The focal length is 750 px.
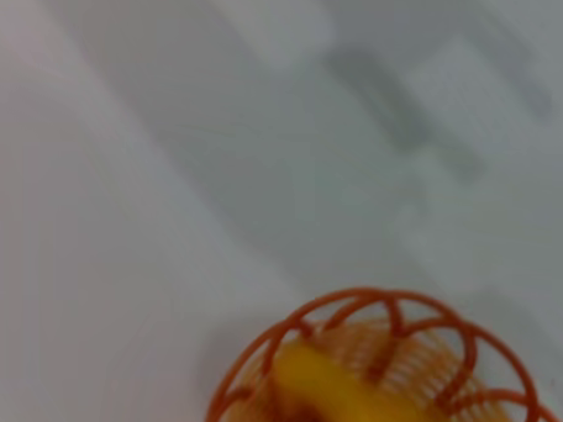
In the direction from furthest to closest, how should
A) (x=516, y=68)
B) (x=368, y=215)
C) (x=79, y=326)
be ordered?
1. (x=516, y=68)
2. (x=368, y=215)
3. (x=79, y=326)

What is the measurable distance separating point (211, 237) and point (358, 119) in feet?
0.270

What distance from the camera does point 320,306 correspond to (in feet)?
0.860

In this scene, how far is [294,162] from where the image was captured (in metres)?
0.283

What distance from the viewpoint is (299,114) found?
0.962 feet

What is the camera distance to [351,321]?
263 mm

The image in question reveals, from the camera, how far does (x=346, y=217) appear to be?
0.919 ft

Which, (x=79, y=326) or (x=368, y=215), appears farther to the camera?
(x=368, y=215)

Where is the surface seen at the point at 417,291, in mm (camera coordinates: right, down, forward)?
(51, 30, 276)

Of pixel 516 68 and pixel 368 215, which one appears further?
pixel 516 68

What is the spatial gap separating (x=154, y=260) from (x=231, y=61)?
8.9 centimetres

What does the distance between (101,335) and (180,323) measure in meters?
0.025

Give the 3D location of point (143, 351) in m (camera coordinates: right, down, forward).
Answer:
(-0.043, 0.044, 0.239)

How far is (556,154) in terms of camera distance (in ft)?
1.064

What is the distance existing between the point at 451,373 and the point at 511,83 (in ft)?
0.463

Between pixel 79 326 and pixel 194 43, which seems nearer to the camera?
pixel 79 326

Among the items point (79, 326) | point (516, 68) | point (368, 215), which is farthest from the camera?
point (516, 68)

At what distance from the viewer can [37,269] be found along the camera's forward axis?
24.0 cm

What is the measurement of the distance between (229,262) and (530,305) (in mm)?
120

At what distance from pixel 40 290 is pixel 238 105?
0.328 feet

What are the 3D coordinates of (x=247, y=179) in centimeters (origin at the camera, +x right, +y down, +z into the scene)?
(-1.2, -1.2, 27.4)

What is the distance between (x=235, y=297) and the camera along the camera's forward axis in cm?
25.5

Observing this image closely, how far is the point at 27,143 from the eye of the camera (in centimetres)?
25.6
